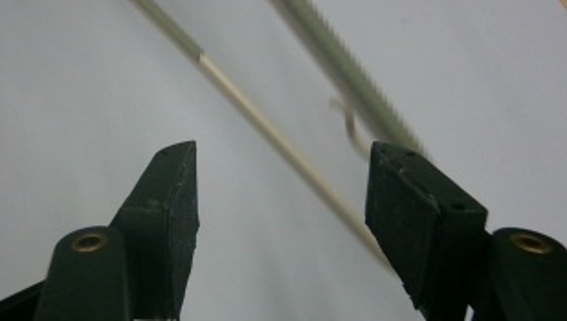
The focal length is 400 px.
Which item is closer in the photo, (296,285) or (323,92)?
(296,285)

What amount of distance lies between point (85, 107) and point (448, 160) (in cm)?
25.3

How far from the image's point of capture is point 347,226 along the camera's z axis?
10.18 inches

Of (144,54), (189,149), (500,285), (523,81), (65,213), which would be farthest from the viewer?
(523,81)

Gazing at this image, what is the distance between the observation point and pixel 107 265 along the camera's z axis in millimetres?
60

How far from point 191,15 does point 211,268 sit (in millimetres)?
189

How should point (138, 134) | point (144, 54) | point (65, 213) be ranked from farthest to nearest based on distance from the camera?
point (144, 54) > point (138, 134) > point (65, 213)

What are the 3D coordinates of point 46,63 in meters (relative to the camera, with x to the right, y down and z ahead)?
(-0.169, -0.069, 0.268)

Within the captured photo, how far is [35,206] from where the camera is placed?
0.23m

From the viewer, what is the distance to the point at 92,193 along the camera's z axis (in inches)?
9.54

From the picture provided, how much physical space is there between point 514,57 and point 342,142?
6.52 inches

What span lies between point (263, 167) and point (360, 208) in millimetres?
68

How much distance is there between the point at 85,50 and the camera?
0.28 m

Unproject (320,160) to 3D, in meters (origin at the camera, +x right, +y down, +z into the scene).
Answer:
(0.024, 0.000, 0.272)

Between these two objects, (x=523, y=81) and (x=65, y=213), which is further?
(x=523, y=81)

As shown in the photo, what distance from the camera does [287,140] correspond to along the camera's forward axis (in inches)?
10.77

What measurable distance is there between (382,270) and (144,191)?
0.21 meters

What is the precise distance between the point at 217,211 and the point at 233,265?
0.03 metres

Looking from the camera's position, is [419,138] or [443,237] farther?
[419,138]

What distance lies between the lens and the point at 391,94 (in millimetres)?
299

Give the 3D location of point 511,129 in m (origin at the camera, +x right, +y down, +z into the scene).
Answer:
(0.164, -0.023, 0.303)

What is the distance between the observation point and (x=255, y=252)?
245mm

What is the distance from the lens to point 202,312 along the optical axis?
0.751 feet
